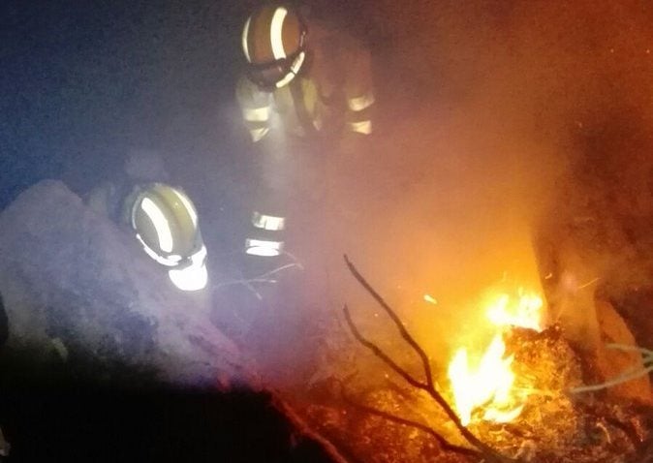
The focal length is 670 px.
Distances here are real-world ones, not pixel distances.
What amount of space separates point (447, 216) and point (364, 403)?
1904 mm

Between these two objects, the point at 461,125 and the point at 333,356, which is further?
the point at 461,125

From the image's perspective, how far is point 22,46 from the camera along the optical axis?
5.26m

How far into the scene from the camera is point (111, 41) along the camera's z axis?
5711mm

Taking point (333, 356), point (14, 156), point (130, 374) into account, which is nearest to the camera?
point (130, 374)

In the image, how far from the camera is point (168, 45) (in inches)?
235

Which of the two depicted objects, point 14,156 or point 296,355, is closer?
point 296,355

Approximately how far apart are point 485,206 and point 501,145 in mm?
715

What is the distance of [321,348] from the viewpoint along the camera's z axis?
4.34 m

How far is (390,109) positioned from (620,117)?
191cm

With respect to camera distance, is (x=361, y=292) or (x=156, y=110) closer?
(x=361, y=292)

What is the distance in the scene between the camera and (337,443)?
3.18 meters

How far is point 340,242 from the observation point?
5.21 metres

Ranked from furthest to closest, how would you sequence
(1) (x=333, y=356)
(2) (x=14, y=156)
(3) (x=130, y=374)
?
(2) (x=14, y=156) > (1) (x=333, y=356) > (3) (x=130, y=374)

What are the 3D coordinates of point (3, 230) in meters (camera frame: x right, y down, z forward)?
(-1.54, -0.01, 3.19)

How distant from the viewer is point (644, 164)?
5.18m

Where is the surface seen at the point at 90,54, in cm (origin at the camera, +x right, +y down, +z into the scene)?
(-198, -149, 562)

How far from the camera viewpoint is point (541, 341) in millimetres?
3941

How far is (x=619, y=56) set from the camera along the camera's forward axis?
18.2 feet

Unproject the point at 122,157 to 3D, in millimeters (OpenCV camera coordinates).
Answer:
(-1778, -646, 5832)

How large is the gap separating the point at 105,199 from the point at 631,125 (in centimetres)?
406

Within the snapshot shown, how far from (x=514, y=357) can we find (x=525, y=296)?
1.50ft

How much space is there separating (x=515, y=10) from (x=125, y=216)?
3.86 m
